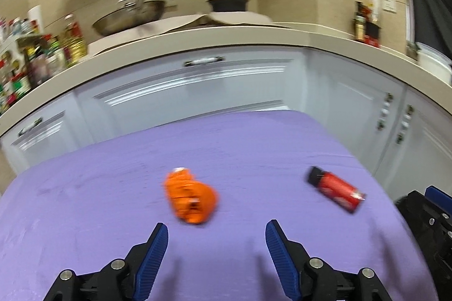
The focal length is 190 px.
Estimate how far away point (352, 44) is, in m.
0.346
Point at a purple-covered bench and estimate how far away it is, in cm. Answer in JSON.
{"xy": [89, 193], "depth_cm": 22.9}
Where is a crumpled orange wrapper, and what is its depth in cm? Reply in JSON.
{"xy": [191, 199], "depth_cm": 16.4}
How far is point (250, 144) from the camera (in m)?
0.267
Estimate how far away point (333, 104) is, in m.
0.560
